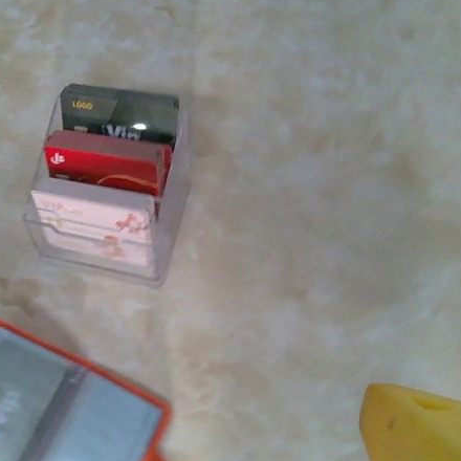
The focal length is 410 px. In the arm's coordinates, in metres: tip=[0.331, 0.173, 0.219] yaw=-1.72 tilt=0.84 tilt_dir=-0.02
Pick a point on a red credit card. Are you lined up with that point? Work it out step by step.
Red credit card: pixel (123, 163)
Spot straight below the gripper: (216, 411)
Offset right in the image ≈ -0.054 m
Offset up in the image ≈ 0.158 m
Image right, in the arm's axes = (cos(yaw), sin(yaw)) = (cos(-1.72), sin(-1.72)) = (-0.149, -0.989)
Image up, in the arm's axes = (-sin(yaw), cos(yaw)) = (0.989, -0.149)
Move = offset right * image right + offset up * image up = -0.054 * (-0.149, -0.989) + 0.158 * (0.989, -0.149) = (0.164, 0.030) m
Target = tip + move = (0.331, 0.173) + (0.164, 0.030) = (0.495, 0.203) m
Distance to move = sqrt(0.164^2 + 0.030^2) = 0.167 m
Lined up (within 0.02 m)? 0.167 >= 0.02, so no
